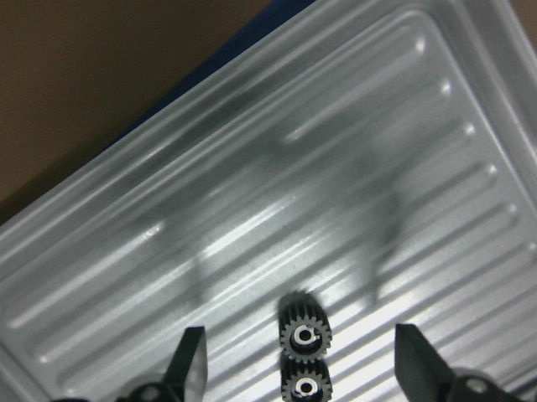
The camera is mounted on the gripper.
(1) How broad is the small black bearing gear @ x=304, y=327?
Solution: 2.0 cm
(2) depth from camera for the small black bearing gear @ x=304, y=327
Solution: 16.1 cm
